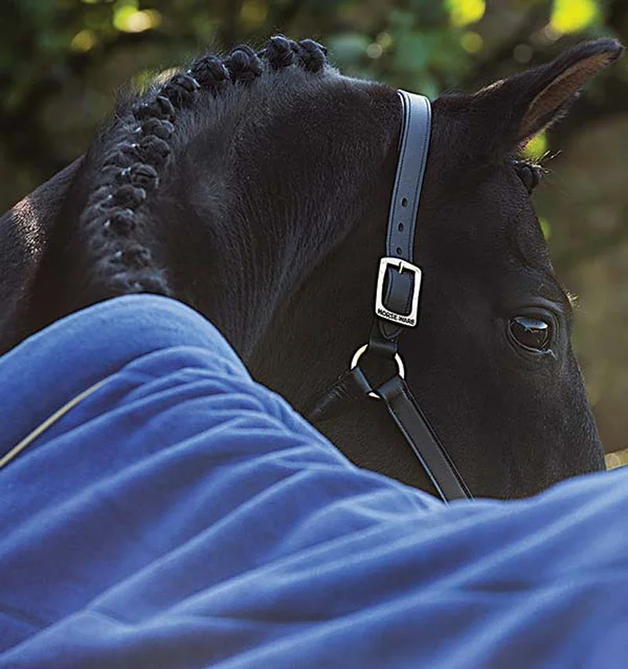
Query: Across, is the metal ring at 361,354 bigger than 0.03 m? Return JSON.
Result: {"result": true}
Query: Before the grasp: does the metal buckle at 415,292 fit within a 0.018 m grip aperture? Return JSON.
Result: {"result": false}
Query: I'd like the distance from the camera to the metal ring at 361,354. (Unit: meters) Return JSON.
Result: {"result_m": 1.7}
